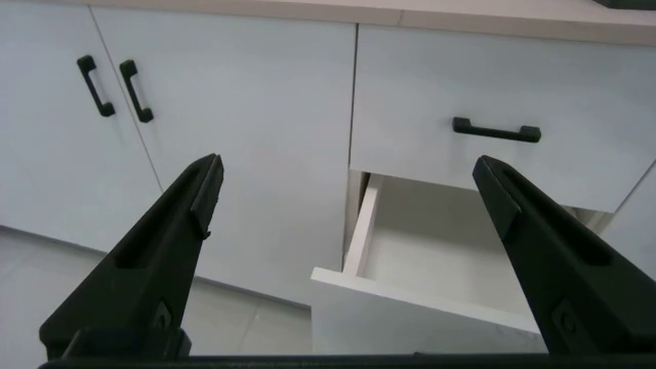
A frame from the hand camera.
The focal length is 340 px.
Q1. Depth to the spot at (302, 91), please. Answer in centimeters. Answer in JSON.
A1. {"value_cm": 46.7}

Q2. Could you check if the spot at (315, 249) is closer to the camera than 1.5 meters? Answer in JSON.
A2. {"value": true}

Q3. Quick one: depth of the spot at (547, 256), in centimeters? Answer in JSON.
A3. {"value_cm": 9.0}

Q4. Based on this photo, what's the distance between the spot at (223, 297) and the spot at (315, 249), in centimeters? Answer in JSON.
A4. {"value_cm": 40.1}

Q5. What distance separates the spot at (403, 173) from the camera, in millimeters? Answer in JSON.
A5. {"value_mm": 508}

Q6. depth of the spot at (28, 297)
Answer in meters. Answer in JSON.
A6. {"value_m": 0.928}

